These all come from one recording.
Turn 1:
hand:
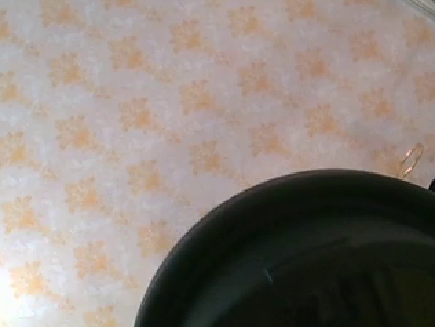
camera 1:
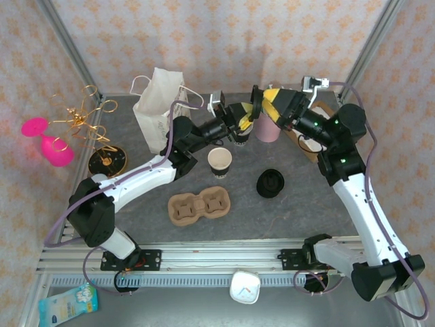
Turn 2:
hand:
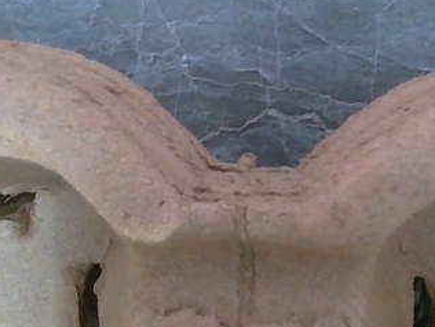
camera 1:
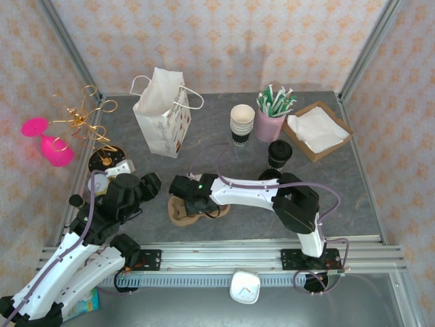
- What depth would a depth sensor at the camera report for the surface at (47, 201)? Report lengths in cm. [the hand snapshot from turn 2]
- 10.2 cm
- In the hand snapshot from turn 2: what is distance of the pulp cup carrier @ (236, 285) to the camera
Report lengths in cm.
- 6.8 cm
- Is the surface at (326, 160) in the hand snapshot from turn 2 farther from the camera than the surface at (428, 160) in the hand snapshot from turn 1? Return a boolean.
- false
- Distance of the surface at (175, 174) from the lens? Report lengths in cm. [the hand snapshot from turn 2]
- 6.6 cm
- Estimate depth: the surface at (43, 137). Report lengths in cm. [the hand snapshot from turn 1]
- 80.6 cm
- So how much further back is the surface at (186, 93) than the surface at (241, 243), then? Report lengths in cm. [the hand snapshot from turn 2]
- 5.9 cm
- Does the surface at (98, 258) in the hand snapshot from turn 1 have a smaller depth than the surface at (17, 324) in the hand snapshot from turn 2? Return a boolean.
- false
